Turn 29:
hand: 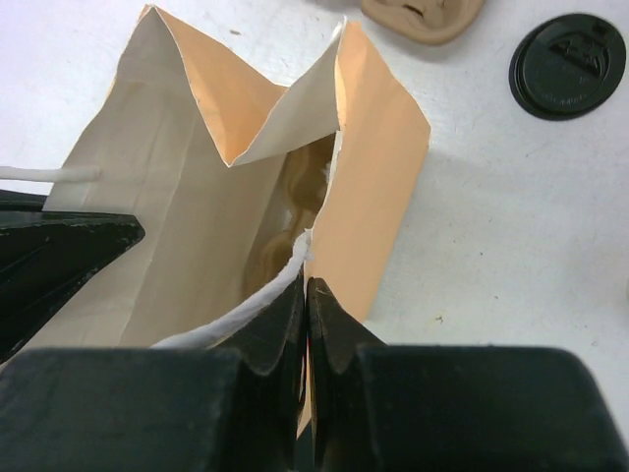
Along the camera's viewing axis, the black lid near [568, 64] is 33.3 centimeters out.
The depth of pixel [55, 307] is 15.5 centimeters.
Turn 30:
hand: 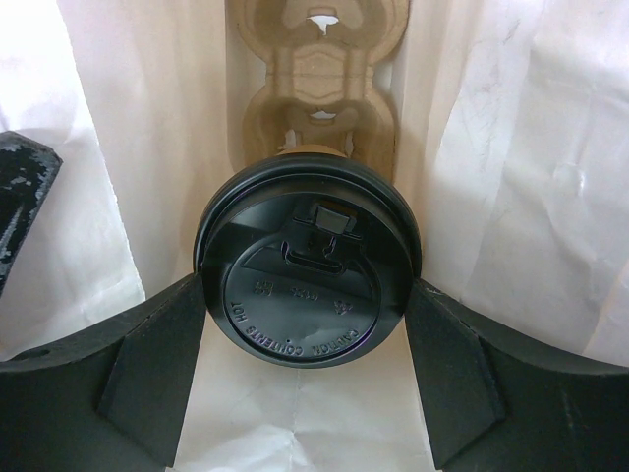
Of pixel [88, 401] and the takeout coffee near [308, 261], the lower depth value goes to pixel [88, 401].
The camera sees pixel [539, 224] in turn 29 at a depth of 37.4 centimeters.
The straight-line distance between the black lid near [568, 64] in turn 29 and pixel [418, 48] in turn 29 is 13.1 centimeters.
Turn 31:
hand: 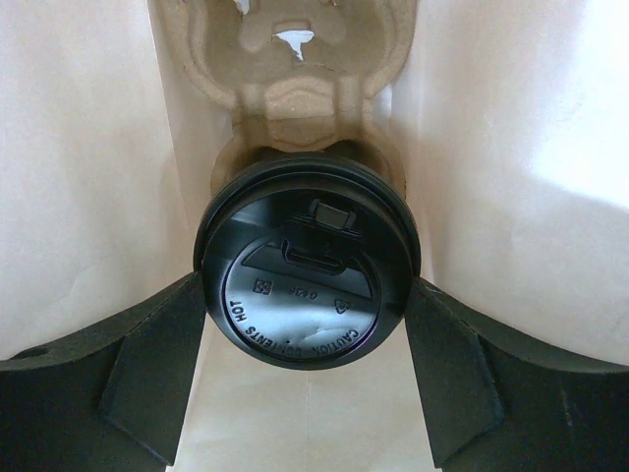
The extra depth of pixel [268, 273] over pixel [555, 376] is 8.0 centimeters.
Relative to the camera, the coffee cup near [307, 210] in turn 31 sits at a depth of 13.1 centimeters.
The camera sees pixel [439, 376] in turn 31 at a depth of 10.7 centimeters.
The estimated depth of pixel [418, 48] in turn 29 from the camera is 37.1 centimeters.
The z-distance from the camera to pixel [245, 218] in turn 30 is 13.5 centimeters.
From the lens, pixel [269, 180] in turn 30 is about 14.1 centimeters away.
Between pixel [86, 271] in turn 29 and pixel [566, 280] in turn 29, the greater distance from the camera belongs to pixel [566, 280] in turn 29.
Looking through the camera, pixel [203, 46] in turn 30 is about 20.3 centimeters away.
